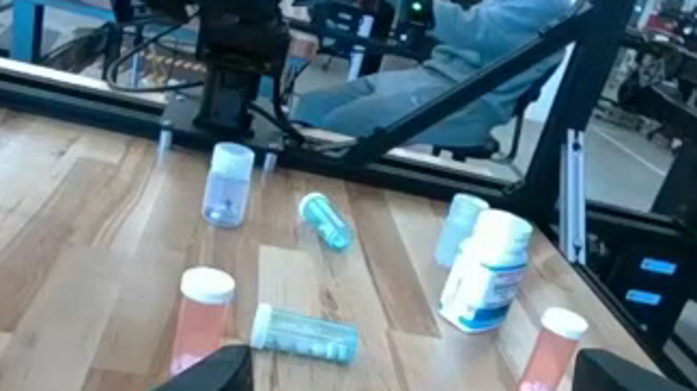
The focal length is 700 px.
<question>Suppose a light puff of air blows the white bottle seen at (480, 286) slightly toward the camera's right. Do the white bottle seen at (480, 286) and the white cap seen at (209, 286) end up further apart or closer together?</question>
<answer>Further apart</answer>
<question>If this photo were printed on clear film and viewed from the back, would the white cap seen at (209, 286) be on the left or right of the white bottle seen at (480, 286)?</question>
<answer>Right</answer>
